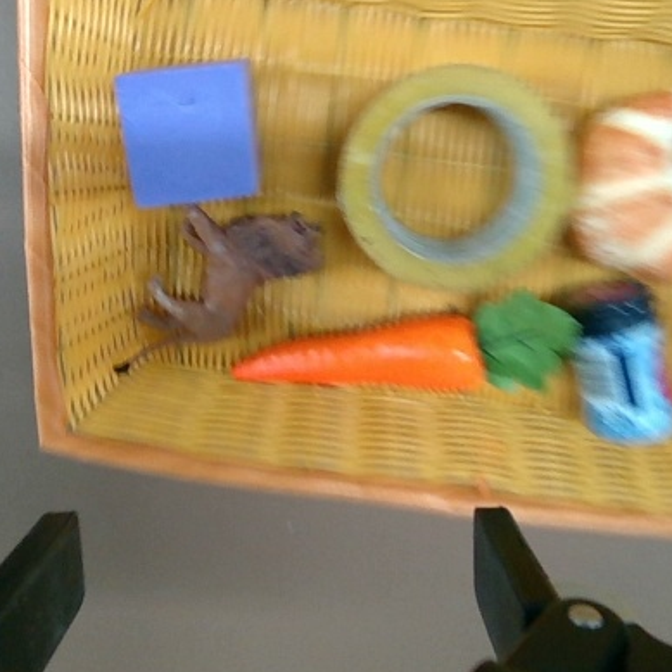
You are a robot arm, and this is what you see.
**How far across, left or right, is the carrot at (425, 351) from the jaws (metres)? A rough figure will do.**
0.07 m right

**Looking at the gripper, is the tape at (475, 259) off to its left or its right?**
right

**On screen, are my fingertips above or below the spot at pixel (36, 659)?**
above

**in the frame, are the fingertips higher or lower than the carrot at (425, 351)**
lower

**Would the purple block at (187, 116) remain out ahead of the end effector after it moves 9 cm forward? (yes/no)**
yes

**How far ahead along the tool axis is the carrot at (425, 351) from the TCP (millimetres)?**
200 mm

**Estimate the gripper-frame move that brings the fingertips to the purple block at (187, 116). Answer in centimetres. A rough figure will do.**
5 cm left, 12 cm up, 16 cm forward

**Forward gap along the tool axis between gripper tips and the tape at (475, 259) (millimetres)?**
178 mm

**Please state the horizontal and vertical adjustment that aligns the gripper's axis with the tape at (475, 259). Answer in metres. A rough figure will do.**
0.09 m right, 0.05 m up

